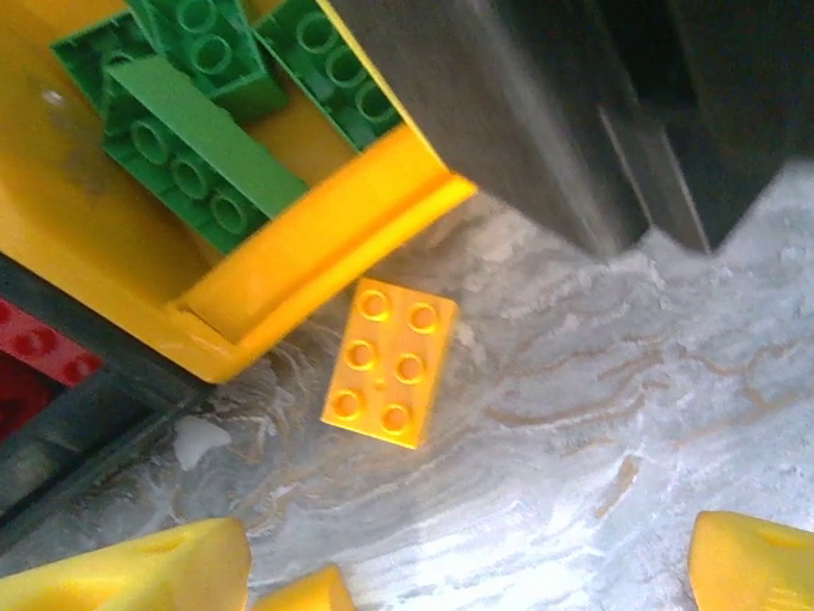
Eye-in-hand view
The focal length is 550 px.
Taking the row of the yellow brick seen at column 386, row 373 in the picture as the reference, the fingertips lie below it.
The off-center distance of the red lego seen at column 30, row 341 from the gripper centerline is 6 inches to the left.
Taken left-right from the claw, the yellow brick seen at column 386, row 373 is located 1 inch to the left.
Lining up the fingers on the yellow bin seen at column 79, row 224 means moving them 4 inches to the left and 1 inch up.
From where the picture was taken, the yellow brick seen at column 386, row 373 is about 7 inches away.
